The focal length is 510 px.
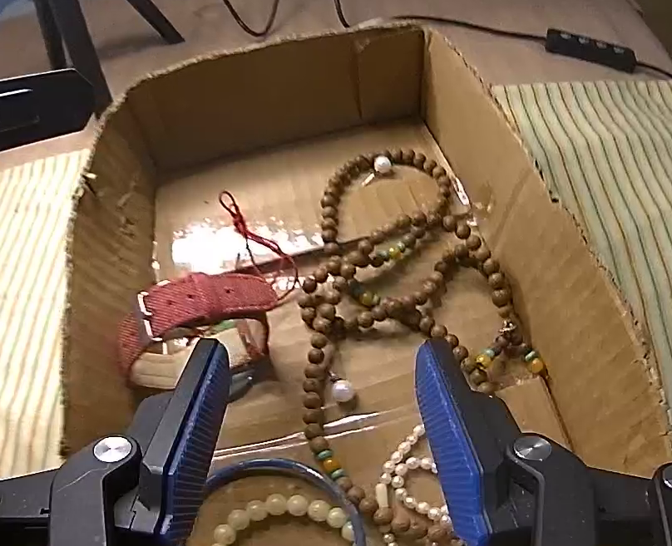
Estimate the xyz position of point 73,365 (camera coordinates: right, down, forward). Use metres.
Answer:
(-0.087, 0.033, 0.154)

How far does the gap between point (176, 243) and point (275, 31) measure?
203 millimetres

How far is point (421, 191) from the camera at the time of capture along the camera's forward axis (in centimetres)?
24.6

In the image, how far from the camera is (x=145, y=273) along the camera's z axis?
22.8 centimetres

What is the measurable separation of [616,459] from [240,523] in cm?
13.2

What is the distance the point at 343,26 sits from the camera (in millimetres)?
349

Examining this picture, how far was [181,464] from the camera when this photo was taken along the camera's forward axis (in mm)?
78

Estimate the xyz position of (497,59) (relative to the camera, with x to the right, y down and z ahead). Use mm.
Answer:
(111, -143, 314)

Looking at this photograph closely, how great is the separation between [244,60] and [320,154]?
6.4 cm

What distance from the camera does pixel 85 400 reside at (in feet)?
0.50

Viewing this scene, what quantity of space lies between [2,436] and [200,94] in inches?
7.81

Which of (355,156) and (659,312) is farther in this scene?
(355,156)

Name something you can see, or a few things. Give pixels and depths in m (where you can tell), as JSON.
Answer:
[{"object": "pearl bracelet", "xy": [407, 501]}, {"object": "red watch strap", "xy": [200, 303], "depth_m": 0.164}, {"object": "red cord", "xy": [260, 241]}, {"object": "cardboard box", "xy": [508, 133], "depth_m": 0.190}]

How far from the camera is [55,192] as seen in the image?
281mm

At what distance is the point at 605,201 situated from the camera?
9.25 inches

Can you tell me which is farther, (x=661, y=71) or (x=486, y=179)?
(x=661, y=71)

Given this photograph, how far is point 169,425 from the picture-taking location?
0.277 ft

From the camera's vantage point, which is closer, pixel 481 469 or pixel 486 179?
pixel 481 469
